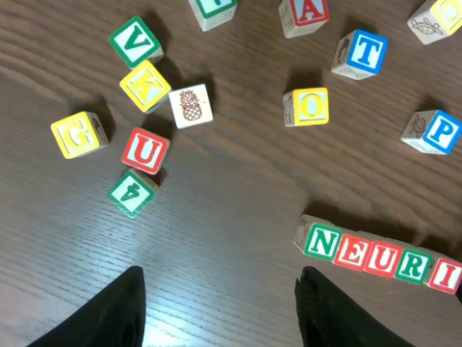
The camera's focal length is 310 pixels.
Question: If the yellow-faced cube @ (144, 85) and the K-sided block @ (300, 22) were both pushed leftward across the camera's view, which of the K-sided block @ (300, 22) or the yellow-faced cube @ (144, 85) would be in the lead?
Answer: the yellow-faced cube

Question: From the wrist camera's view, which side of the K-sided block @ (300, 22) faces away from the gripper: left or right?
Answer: right

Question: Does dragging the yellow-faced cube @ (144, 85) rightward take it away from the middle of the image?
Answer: no

